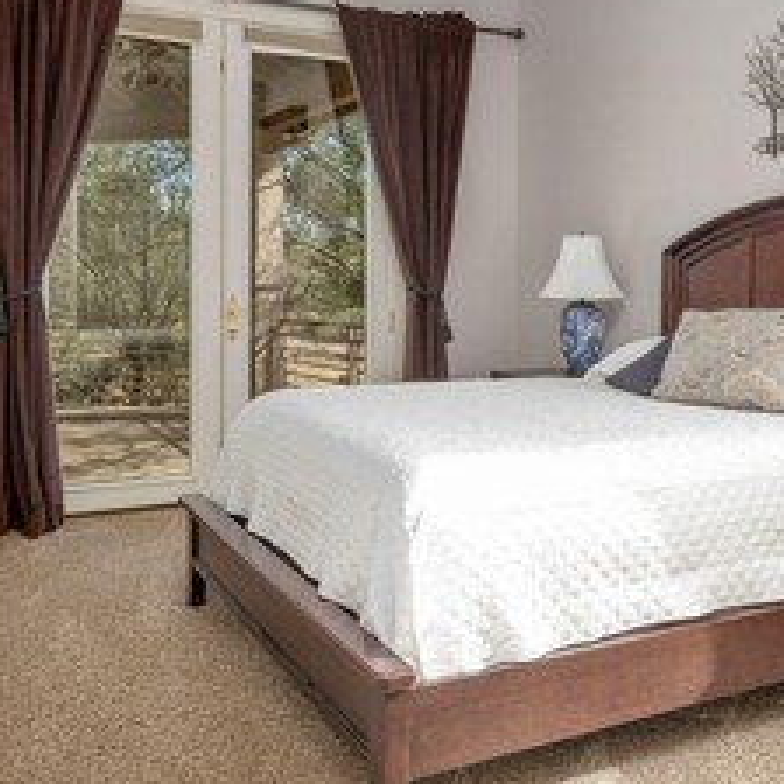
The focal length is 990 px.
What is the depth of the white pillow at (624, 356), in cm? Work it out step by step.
Opposite edges: (586, 379), (660, 334)
Physical size ≈ 33.9 cm
Size in the image = √((660 − 586)² + (379 − 334)²) = 87 px
Depth = focal length × physical size / size in the image = 990 × 33.9 / 87 = 385.8 cm
